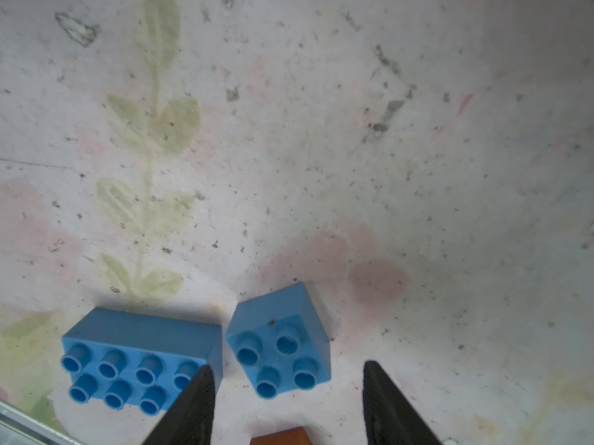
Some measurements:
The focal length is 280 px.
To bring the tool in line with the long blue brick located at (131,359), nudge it left.
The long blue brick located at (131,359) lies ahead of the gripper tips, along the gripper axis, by 18mm.
